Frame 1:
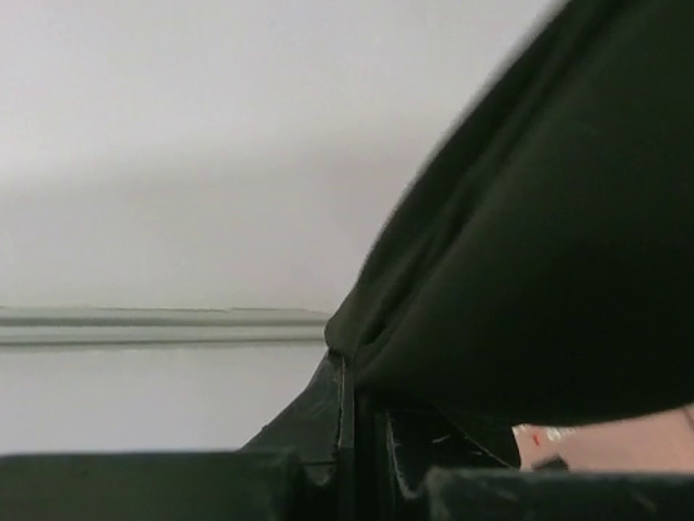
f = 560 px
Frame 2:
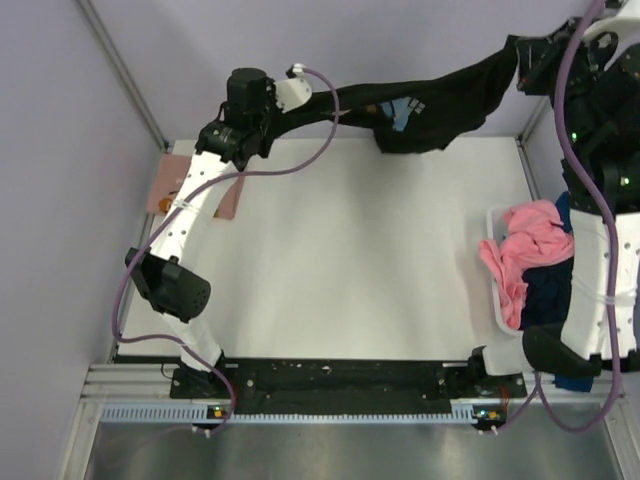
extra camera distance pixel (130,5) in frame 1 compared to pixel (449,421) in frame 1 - 23.0 cm.
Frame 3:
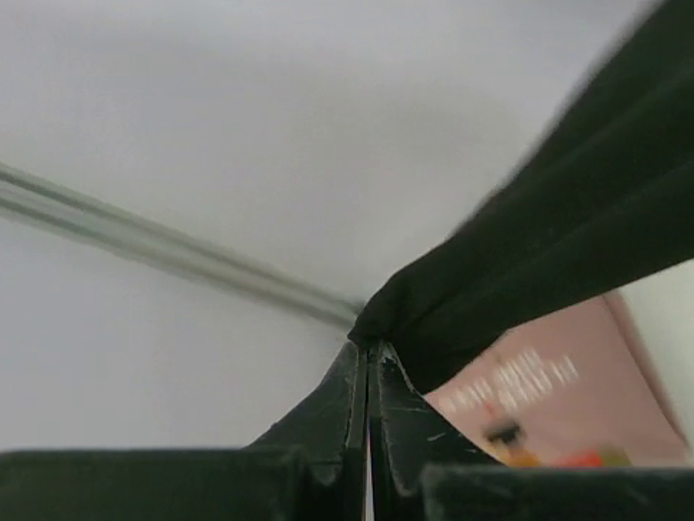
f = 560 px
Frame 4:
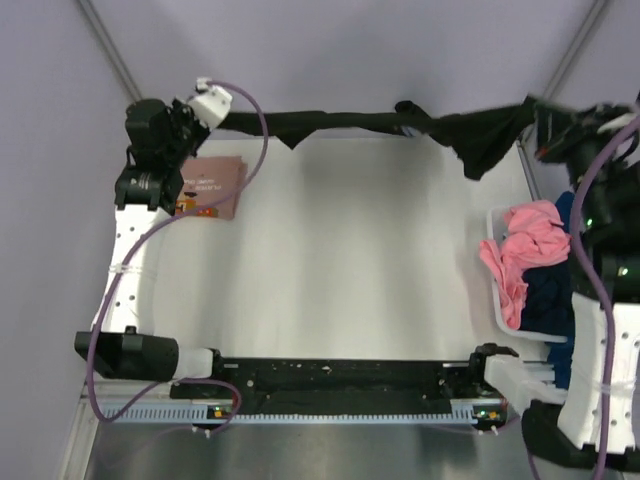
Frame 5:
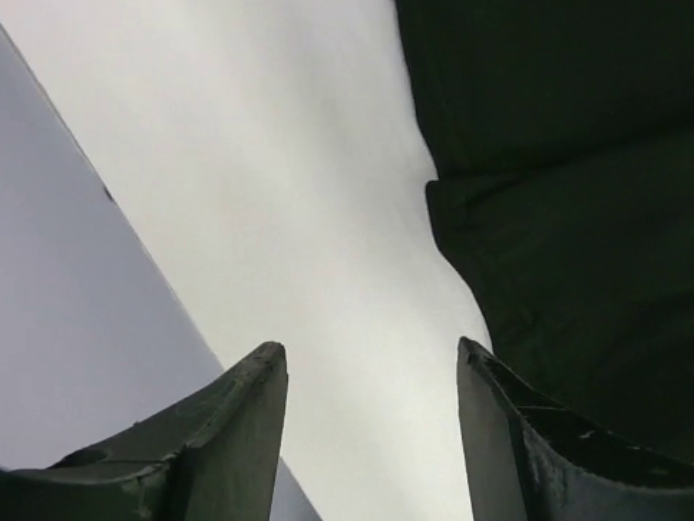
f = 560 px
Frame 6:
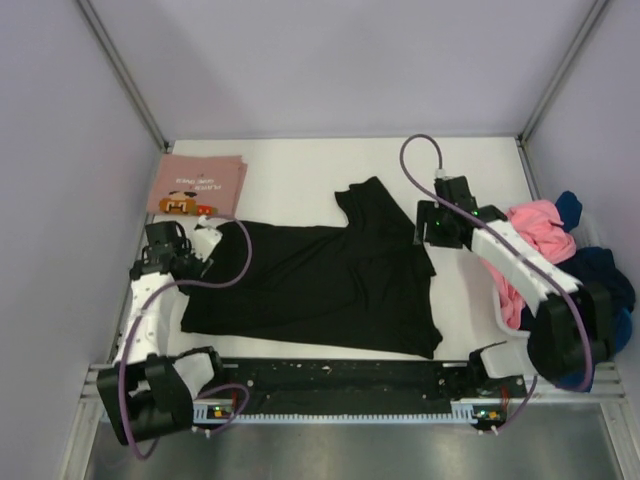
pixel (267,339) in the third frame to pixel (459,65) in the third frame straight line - 34.1 cm.
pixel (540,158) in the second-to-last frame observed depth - 18.2 cm.
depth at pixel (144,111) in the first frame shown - 38.3 cm.
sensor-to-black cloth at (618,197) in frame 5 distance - 17.5 cm.
